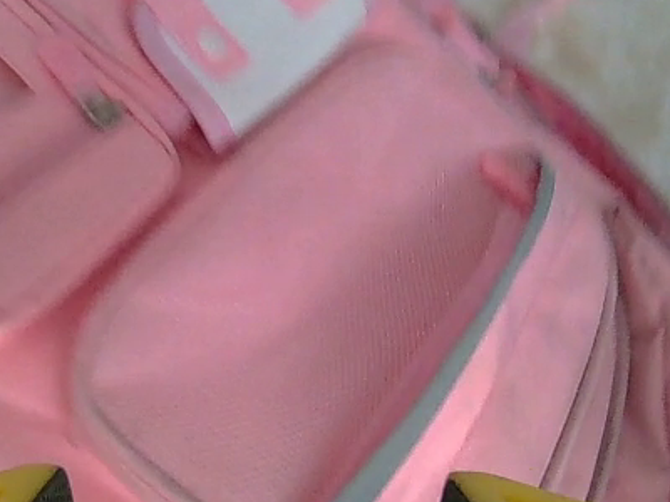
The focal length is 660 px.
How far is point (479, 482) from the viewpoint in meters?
0.088

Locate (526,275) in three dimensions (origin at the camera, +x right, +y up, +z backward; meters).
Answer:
(0.067, -0.009, -0.243)

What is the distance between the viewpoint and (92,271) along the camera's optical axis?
19.3cm

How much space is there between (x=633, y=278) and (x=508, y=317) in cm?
9.4

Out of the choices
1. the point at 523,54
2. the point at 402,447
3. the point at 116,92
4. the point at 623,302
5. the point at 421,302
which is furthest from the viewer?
the point at 523,54

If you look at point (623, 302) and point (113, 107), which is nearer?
point (113, 107)

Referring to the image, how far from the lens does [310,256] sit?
22.4cm

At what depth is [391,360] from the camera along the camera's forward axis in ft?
0.733

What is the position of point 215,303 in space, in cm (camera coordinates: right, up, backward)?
(-3.8, -1.7, -20.3)

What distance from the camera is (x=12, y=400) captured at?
176mm

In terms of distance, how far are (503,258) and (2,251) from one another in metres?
0.170

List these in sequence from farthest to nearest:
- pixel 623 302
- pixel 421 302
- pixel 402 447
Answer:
1. pixel 623 302
2. pixel 421 302
3. pixel 402 447

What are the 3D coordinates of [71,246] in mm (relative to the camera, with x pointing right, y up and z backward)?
(-78, 1, -189)

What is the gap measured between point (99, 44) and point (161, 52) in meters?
0.022

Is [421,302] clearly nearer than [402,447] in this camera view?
No

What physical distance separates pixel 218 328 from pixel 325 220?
55 mm

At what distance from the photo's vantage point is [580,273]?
267 millimetres

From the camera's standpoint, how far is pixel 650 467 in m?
0.266

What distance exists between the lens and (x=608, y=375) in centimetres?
26.1

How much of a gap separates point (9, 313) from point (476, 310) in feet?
0.484

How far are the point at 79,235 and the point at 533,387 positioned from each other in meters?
0.160

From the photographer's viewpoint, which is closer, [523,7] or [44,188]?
[44,188]

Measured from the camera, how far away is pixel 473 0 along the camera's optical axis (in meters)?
0.421
